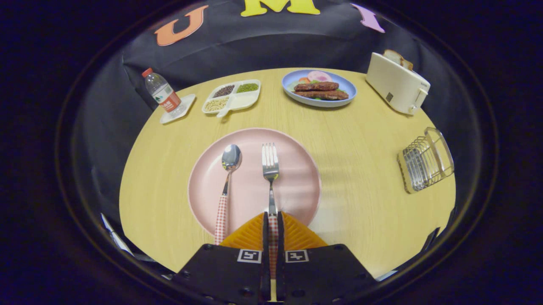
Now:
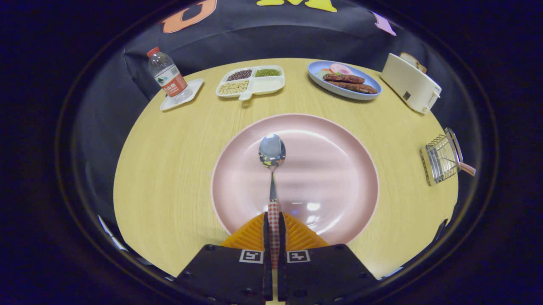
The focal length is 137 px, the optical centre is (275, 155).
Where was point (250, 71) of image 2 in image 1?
[233, 87]
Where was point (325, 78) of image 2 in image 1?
[295, 89]
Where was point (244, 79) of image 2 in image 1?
[226, 96]
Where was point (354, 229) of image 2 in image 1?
hidden
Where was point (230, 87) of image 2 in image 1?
[214, 104]
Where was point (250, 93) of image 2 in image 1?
[227, 110]
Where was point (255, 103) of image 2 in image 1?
[232, 118]
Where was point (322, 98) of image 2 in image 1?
[291, 109]
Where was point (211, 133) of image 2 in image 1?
[197, 145]
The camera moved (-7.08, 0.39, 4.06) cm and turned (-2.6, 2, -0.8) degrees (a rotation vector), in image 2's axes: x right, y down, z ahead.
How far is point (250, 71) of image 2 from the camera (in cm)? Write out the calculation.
In image 1: (233, 87)
Lens distortion: too large to triangulate
Estimated depth ≈ 30.2 cm
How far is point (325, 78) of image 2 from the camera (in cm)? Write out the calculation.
In image 1: (295, 89)
Lens distortion: too large to triangulate
Estimated depth ≈ 24.5 cm
